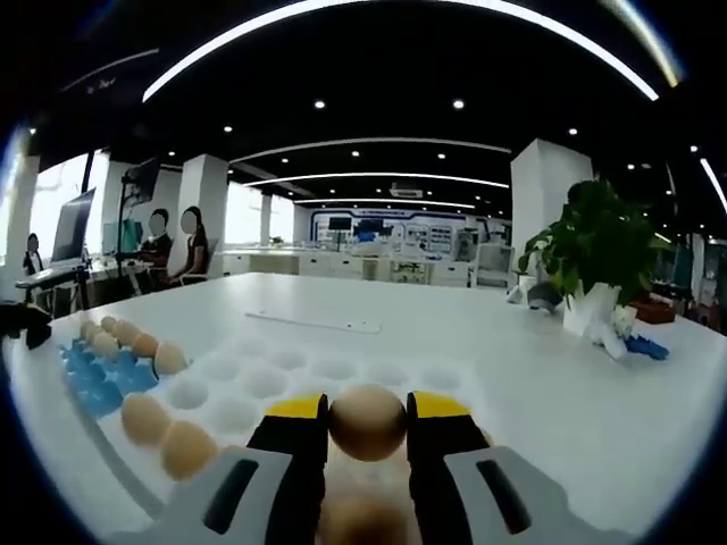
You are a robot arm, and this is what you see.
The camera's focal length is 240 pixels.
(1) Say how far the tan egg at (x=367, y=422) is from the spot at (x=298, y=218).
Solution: 21.7 feet
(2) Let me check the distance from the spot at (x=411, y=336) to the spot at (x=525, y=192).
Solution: 12.2 feet
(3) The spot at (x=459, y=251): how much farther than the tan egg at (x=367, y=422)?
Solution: 10.4 feet
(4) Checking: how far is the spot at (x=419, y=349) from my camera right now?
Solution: 1.2 feet
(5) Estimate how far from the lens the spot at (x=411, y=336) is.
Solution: 1.4 feet
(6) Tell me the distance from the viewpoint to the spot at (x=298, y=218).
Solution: 20.3 feet
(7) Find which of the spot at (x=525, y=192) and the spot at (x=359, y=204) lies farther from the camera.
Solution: the spot at (x=359, y=204)
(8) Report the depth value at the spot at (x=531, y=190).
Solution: 8.9 feet
